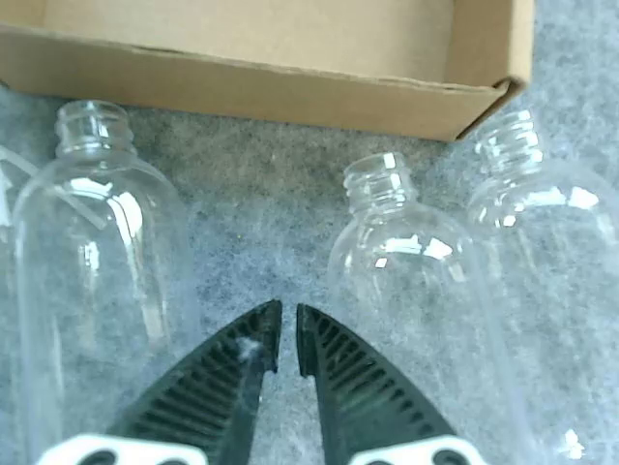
<question>The spot at (381, 315) is how far from the camera? No need to be exact. Reply in plain English.</question>
<answer>In camera coordinates, the spot at (381, 315) has a depth of 0.14 m.</answer>
<question>0.2 m: is the spot at (390, 286) farther than that from the camera?</question>
<answer>no</answer>
<question>What is the distance between the camera and the spot at (230, 395)? No need to be exact. Reply in plain English.</question>
<answer>The spot at (230, 395) has a depth from the camera of 0.09 m.</answer>
<question>checking depth order, the spot at (505, 97) or the spot at (429, 261) nearer the camera? Reply in plain English.</question>
<answer>Out of the spot at (505, 97) and the spot at (429, 261), closest to the camera is the spot at (505, 97).</answer>
<question>Could you check if the spot at (470, 392) is closer to the camera than 0.2 m?</question>
<answer>yes</answer>
<question>Distance of the spot at (498, 253) from the lens? No need to be exact. Reply in plain English.</question>
<answer>The distance between the lens and the spot at (498, 253) is 0.14 m.</answer>
<question>What's the as-the-crow-flies distance from the spot at (505, 97) to the spot at (429, 261)? No need to be exact. Reply in plain English.</question>
<answer>A string stretched from the spot at (505, 97) to the spot at (429, 261) would measure 0.05 m.</answer>
